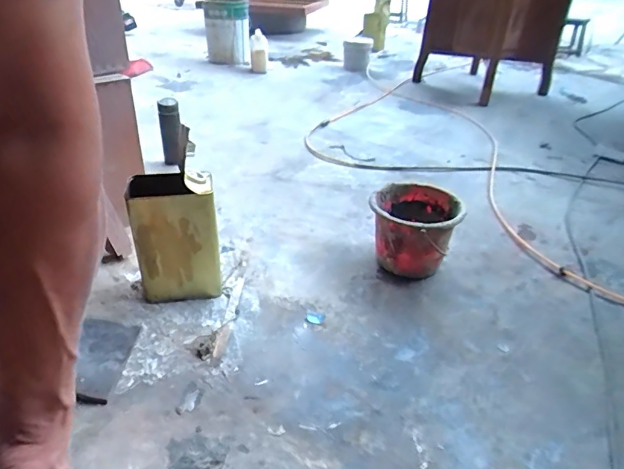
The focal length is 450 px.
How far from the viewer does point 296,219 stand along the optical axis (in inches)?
50.15

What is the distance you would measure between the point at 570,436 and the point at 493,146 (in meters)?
1.219

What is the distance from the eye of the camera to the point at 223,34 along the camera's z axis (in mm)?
2658

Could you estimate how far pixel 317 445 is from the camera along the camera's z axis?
2.366 ft

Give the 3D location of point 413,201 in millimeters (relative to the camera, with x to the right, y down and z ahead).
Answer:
(258, -84, 1158)

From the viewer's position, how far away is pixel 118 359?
819mm

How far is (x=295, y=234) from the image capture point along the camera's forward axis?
1239 millimetres

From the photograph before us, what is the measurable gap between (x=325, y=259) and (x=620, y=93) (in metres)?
1.982

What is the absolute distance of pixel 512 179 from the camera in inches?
59.11

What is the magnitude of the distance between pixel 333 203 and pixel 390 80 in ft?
5.592

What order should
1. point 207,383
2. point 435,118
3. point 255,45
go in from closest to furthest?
point 207,383, point 435,118, point 255,45

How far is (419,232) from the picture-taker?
0.972 meters

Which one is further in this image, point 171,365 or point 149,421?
point 171,365

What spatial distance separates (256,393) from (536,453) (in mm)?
459

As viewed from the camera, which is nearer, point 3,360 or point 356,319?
point 3,360

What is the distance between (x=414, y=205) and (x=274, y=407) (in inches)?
24.50

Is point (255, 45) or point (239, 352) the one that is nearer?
point (239, 352)

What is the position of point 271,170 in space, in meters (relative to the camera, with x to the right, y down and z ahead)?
(-0.140, -0.222, 1.579)

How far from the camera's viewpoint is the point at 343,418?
0.765 meters

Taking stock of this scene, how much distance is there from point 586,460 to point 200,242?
2.512 ft

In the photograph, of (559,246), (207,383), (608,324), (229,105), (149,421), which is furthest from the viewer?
(229,105)

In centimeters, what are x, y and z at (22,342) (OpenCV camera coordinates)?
(-19.8, 7.4, 31.0)

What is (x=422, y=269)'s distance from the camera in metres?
1.039
